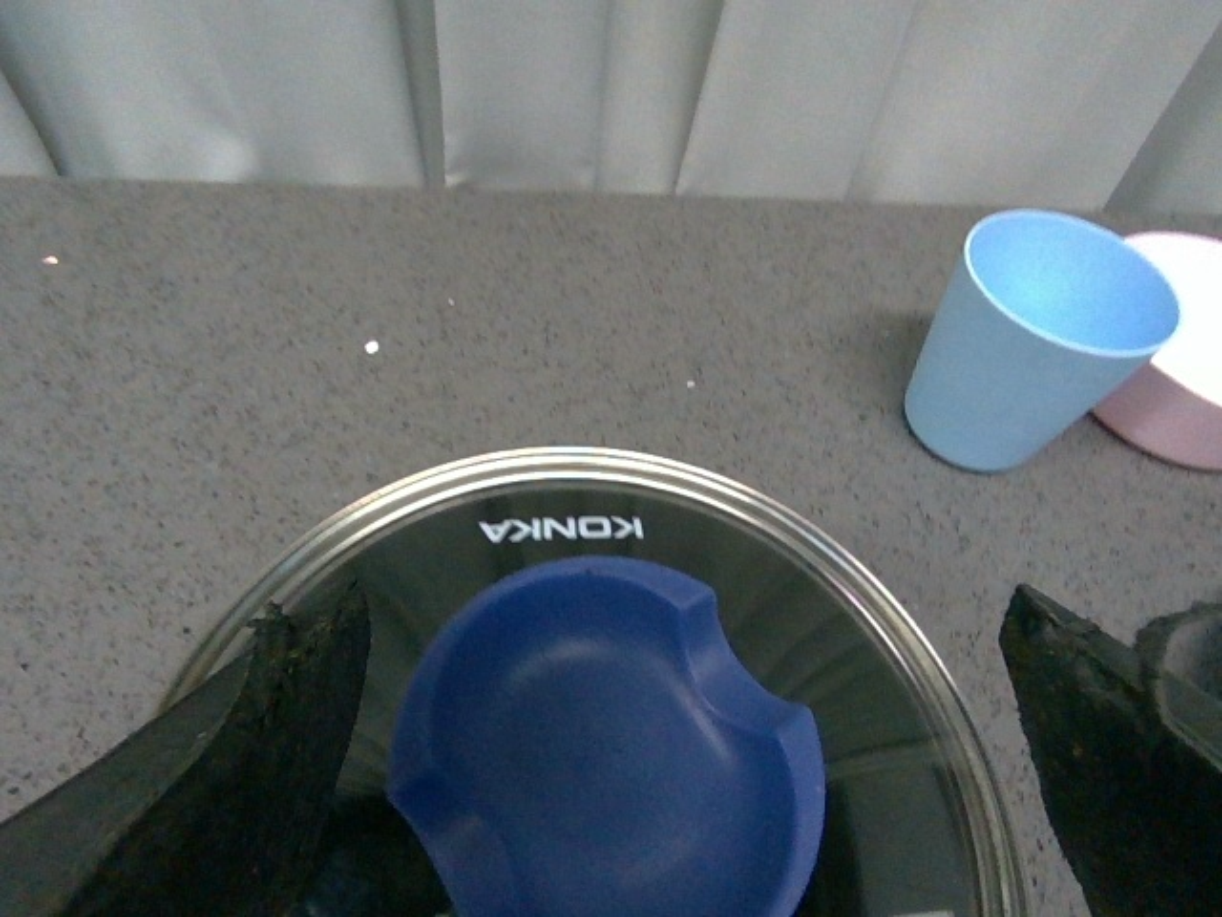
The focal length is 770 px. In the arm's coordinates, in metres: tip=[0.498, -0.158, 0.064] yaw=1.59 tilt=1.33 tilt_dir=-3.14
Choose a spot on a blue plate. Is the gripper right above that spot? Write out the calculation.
Blue plate: at (592, 763)
Where the gripper would land: (674, 661)
Offset right in the image ≈ -0.011 m
Offset up in the image ≈ -0.013 m
Image right, in the arm's axes = (cos(yaw), sin(yaw)) = (cos(1.59), sin(1.59)) = (-0.019, 1.000)
Image up, in the arm's axes = (-sin(yaw), cos(yaw)) = (-1.000, -0.019)
Move = offset right × image right + offset up × image up = -0.011 × (-0.019, 1.000) + (-0.013) × (-1.000, -0.019) = (0.013, -0.011) m
Goal = tip + move = (0.498, -0.158) + (0.013, -0.011) = (0.511, -0.169) m
Distance to move = √(0.013² + (-0.011)²) = 0.017 m
Lined up (within 0.02 m)? 0.017 < 0.02, so yes
